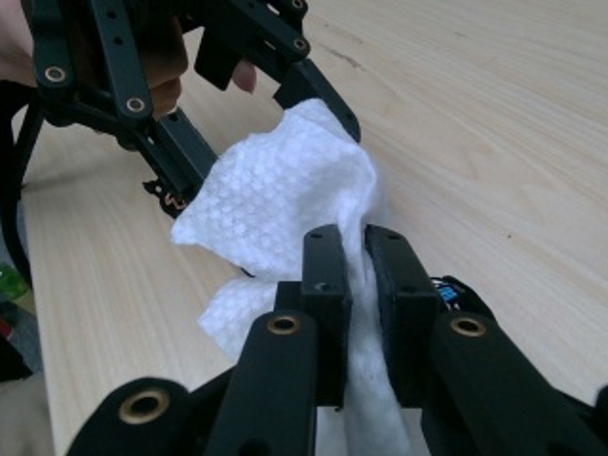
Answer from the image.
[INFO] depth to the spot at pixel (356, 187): 3.9 inches
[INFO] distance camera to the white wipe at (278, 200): 3.8 inches
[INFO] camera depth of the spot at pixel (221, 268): 8.5 inches
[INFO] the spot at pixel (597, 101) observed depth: 9.5 inches
